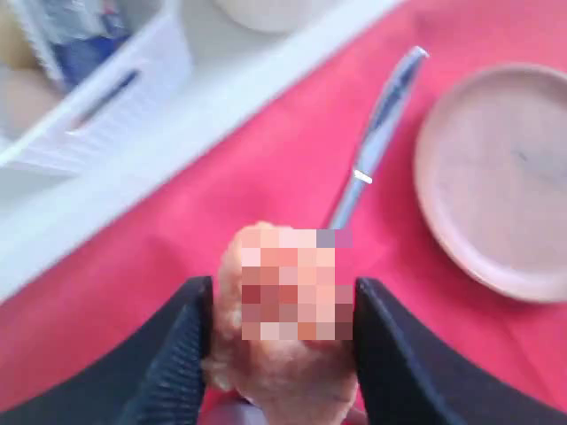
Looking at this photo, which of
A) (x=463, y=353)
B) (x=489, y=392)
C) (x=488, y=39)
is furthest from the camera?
(x=488, y=39)

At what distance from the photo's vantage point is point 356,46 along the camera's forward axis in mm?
301

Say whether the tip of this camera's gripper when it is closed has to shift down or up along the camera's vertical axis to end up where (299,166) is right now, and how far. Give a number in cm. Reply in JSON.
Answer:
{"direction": "up", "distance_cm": 4.9}

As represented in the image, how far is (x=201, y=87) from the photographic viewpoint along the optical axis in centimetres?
31.0

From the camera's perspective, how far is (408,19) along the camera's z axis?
1.003 feet

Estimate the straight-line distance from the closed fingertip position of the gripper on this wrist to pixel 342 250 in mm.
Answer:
178

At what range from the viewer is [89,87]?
21.7cm

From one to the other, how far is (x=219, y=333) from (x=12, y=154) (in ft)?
0.531

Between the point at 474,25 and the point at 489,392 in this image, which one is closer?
the point at 489,392

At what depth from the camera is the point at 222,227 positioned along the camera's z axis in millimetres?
288

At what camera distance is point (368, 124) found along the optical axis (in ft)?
0.989

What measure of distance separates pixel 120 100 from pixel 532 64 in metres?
0.266

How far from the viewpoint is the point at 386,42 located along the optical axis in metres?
0.304

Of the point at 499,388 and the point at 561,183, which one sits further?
the point at 561,183

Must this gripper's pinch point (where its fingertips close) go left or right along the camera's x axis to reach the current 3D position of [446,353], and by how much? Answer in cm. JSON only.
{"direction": "right", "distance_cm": 2.8}

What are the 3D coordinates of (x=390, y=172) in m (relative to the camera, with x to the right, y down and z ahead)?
(0.074, -0.014, 0.300)

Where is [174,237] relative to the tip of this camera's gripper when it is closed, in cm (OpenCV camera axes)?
(-7.2, -0.3, 16.3)

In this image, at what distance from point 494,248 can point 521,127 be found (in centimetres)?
8.5

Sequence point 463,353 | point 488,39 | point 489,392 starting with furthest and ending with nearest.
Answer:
point 488,39 → point 463,353 → point 489,392

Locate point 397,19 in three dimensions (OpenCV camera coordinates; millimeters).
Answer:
(80, -121, 305)

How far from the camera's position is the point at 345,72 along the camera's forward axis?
299mm

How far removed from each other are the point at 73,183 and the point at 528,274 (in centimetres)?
30.7

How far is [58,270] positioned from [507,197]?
11.71 inches

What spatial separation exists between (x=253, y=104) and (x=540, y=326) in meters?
0.241

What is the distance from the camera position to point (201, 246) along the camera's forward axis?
0.285 metres

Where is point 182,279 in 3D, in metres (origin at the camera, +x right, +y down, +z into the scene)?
(-0.064, 0.056, 0.283)

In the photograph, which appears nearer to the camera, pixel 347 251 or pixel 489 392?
pixel 489 392
